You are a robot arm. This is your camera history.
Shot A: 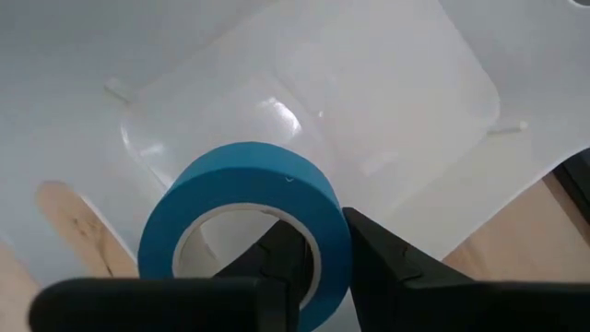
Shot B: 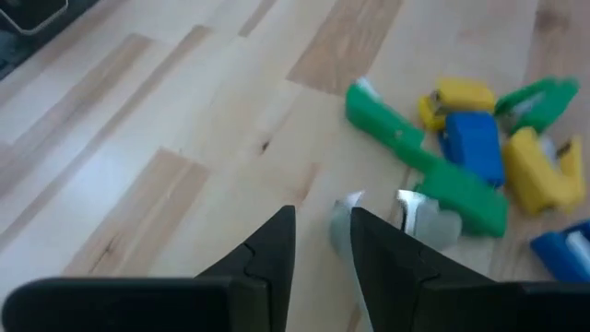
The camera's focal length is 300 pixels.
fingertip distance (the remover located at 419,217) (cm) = 4
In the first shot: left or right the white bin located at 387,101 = right
